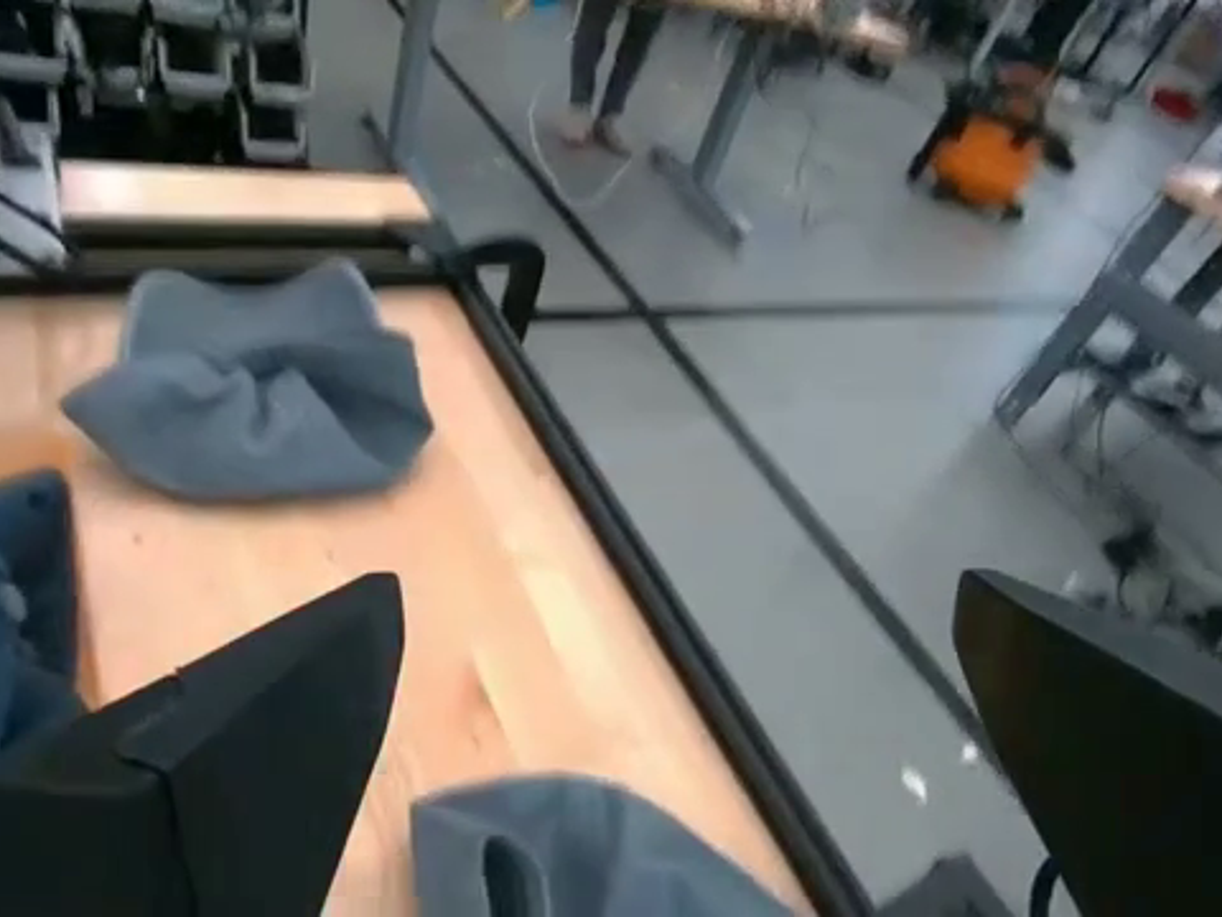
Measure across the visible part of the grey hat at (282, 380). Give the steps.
Physical span ≈ 19.2 cm
Endpoints: (69, 393), (417, 373)
Apparent span = √((417 − 69)² + (393 − 373)²) = 349 px
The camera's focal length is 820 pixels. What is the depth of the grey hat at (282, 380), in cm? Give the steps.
Depth = focal length × physical span / apparent span = 820 × 19.2 / 349 = 45.1 cm
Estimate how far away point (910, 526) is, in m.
2.06
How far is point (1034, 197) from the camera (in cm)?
436.2
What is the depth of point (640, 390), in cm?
214.2
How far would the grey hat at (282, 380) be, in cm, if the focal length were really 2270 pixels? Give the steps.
Depth = focal length × physical span / apparent span = 2270 × 19.2 / 349 = 124.9 cm
